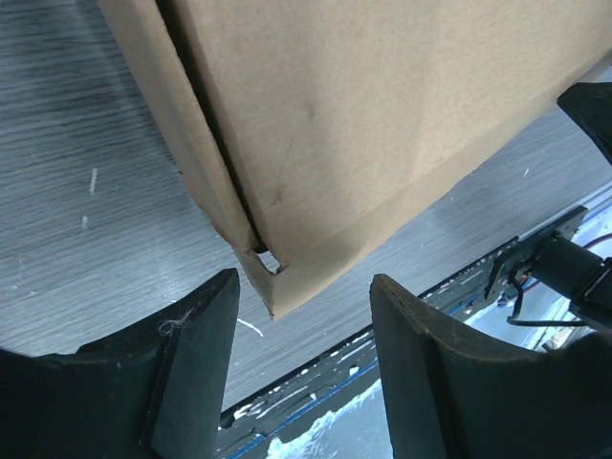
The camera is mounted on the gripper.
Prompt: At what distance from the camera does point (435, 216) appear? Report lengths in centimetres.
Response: Around 29.5 cm.

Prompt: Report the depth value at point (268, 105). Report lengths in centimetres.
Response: Roughly 8.4 cm from the viewpoint.

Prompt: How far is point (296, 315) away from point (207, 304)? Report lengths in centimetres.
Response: Around 15.9 cm.

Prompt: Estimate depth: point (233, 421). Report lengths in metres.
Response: Estimated at 0.285 m.

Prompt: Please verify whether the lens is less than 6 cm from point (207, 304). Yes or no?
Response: No

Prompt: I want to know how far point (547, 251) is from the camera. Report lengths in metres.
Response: Looks like 0.460 m.

